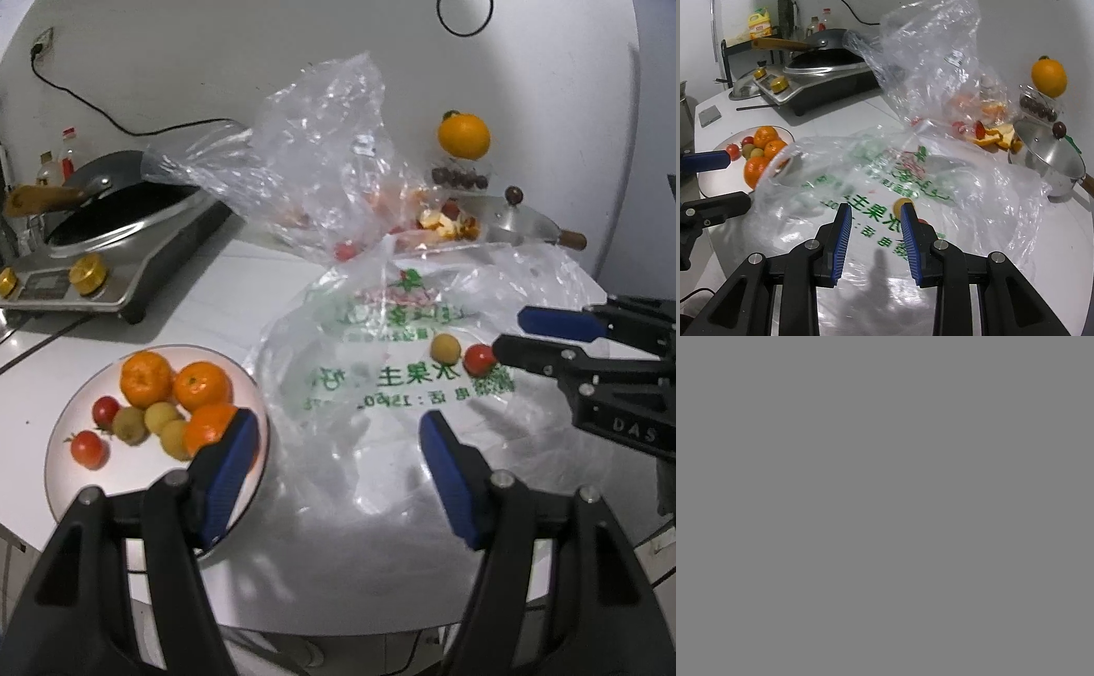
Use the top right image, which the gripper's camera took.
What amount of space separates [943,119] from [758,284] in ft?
1.10

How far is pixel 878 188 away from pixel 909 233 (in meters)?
0.16

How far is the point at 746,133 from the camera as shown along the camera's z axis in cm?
28.4

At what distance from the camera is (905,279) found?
16.4cm

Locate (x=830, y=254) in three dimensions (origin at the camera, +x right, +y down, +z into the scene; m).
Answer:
(-0.024, 0.037, 0.074)

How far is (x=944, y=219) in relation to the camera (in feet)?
0.71

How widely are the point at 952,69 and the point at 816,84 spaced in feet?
0.88

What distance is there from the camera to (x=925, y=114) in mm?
328

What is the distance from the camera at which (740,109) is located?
1.400 feet

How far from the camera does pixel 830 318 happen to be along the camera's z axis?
12.6 cm

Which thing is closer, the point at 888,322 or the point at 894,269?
the point at 888,322

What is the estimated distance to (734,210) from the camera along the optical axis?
0.334 feet

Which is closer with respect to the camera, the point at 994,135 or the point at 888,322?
the point at 888,322

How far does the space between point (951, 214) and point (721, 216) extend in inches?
8.93

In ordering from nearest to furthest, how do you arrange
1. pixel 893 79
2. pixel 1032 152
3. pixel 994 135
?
pixel 1032 152, pixel 994 135, pixel 893 79

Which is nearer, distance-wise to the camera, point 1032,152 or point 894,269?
point 894,269

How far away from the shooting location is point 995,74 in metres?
0.35

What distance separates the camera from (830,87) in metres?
0.39

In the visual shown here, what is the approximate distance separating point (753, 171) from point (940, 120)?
302mm

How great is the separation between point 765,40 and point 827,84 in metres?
0.18

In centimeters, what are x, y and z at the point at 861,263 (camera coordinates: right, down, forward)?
(-2.4, 9.5, 17.4)

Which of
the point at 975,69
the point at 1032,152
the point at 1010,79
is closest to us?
the point at 1032,152

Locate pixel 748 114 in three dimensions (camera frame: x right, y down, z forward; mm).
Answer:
(-373, -143, 409)
